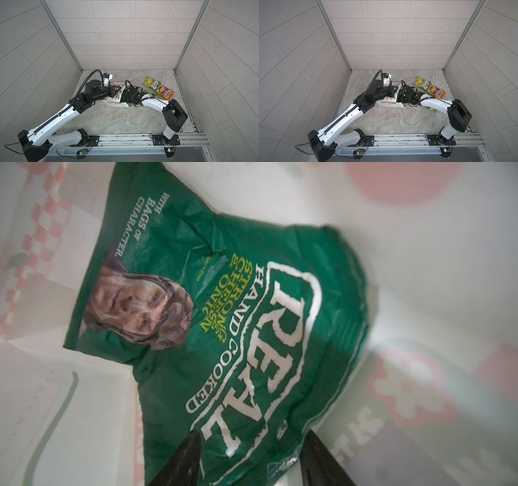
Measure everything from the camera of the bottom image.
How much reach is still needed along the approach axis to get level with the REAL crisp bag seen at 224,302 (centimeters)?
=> 6.2
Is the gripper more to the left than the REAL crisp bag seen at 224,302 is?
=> Nope.
